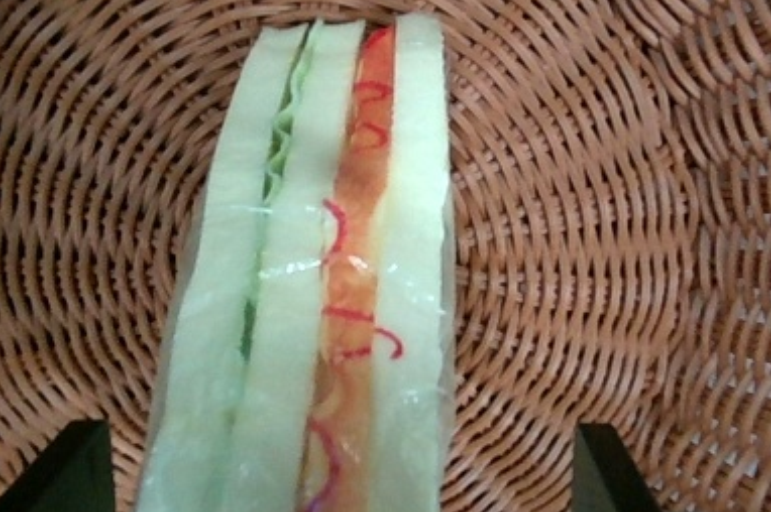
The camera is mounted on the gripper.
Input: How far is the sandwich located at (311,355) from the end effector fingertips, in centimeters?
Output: Approximately 3.3cm.
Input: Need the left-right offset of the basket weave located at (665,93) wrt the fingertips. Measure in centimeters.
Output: Right by 8.4cm.
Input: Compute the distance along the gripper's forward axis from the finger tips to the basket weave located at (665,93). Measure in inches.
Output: Approximately 2.5in.
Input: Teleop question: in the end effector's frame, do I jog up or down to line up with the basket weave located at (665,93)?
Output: Up.
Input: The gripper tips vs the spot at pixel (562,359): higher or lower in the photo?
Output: Lower.
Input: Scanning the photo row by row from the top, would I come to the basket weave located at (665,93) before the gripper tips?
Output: Yes.
